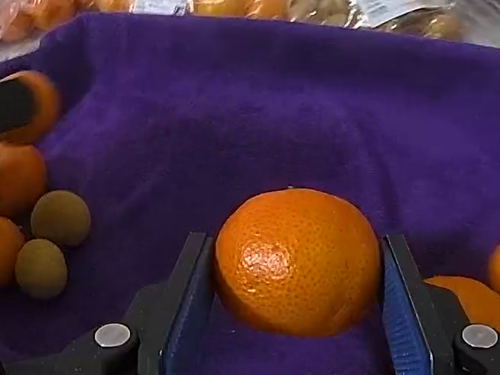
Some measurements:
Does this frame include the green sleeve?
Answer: No.
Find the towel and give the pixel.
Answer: 364,126
